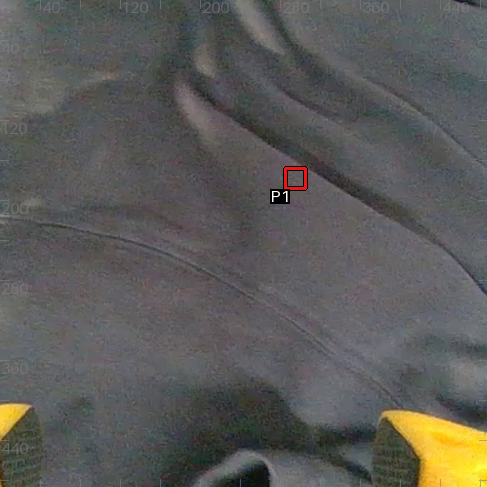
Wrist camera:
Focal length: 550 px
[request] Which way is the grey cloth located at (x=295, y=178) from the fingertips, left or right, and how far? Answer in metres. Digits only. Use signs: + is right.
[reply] +0.035
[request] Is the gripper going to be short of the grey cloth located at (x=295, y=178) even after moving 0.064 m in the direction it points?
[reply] Yep
